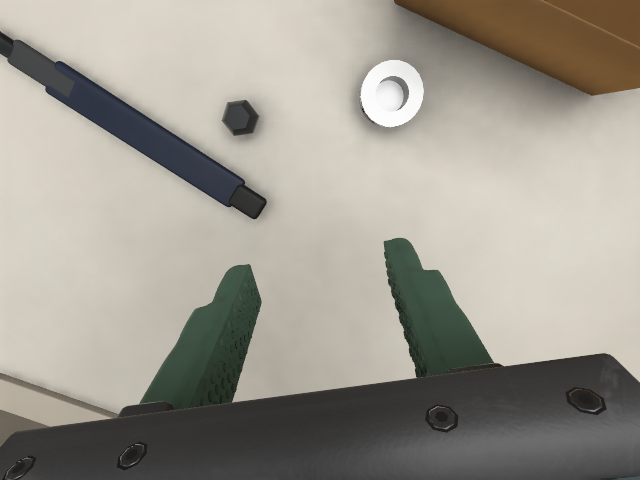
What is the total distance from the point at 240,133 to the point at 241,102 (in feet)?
0.08

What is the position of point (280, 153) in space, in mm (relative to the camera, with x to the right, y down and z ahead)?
(-34, -76, 312)

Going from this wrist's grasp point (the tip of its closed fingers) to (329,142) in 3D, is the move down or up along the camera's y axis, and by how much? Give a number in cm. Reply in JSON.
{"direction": "up", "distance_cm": 9.8}

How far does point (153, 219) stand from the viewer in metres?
0.33

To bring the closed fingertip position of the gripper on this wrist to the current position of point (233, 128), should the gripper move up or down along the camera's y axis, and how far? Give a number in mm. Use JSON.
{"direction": "up", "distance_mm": 103}

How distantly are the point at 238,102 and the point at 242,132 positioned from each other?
0.02 meters

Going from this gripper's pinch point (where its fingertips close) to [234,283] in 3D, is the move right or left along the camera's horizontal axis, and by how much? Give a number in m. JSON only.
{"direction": "left", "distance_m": 0.033}

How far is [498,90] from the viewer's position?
292mm

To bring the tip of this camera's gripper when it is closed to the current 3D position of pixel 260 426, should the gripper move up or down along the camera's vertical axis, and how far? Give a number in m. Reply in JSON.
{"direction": "down", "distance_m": 0.017}

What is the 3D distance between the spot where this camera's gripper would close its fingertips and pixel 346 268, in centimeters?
18.9

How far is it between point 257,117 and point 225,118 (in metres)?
0.03

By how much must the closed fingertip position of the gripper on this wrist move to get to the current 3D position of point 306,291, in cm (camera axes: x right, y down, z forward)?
(-1.3, 3.6, 19.4)

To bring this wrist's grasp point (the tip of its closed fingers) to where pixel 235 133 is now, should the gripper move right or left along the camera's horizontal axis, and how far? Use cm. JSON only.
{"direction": "left", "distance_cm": 6.9}

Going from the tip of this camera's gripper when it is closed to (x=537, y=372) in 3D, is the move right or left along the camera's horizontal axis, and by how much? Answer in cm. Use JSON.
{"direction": "right", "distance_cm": 3.5}

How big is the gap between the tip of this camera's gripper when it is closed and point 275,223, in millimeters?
184

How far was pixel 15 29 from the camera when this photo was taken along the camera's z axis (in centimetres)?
29.2

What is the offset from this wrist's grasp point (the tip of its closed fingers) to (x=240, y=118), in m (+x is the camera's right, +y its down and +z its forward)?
(-0.063, -0.111, 0.133)

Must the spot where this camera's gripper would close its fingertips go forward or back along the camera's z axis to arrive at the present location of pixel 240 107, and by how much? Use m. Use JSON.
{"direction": "forward", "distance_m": 0.130}

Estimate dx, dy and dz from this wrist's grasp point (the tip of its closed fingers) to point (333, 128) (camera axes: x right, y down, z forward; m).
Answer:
(0.011, -0.109, 0.153)

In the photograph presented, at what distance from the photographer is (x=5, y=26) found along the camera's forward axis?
0.956ft
